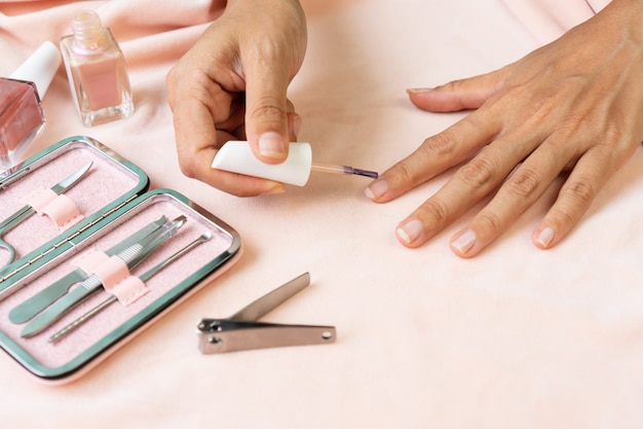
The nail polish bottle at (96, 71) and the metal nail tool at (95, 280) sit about 13.6 cm from each other.
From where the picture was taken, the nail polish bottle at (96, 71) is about 61.6 cm away.
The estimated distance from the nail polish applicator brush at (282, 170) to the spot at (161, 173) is 8.1 cm.
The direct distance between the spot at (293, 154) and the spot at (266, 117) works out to 2.1 cm.
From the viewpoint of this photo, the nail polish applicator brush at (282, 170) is 54.9 cm away.
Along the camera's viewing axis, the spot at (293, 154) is 55.0 cm out.
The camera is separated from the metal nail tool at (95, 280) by 52.7 cm.
